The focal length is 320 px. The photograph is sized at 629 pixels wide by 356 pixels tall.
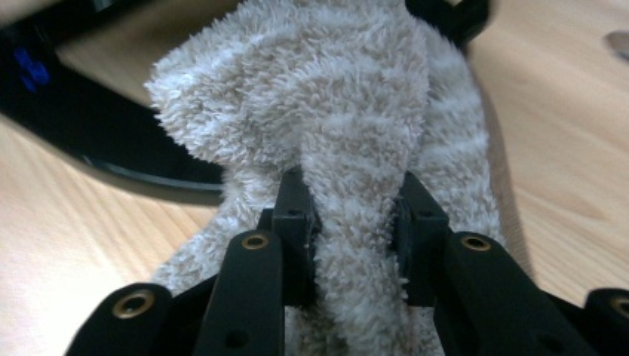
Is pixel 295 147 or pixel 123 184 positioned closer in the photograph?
pixel 295 147

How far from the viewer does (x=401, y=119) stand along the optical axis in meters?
0.098

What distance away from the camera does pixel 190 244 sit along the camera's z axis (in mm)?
100

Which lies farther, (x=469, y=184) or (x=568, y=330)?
(x=469, y=184)

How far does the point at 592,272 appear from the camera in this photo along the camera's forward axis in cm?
13.3

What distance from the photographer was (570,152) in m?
0.169

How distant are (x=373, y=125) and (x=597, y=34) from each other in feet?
0.835

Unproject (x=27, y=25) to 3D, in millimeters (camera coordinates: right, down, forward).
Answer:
(-163, -86, 183)

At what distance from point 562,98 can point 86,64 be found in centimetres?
27.5

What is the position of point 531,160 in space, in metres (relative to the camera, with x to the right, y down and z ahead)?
(0.112, -0.008, 0.164)

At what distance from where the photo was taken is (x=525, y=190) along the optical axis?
0.504ft

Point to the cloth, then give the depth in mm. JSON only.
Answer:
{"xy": [334, 95], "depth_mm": 99}

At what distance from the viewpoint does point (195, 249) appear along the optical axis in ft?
0.322

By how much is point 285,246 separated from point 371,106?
50 millimetres

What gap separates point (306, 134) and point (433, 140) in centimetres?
5.7

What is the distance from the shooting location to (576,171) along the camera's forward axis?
0.533 ft

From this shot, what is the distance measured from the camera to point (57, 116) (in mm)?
152

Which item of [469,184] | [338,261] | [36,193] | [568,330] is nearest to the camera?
[568,330]
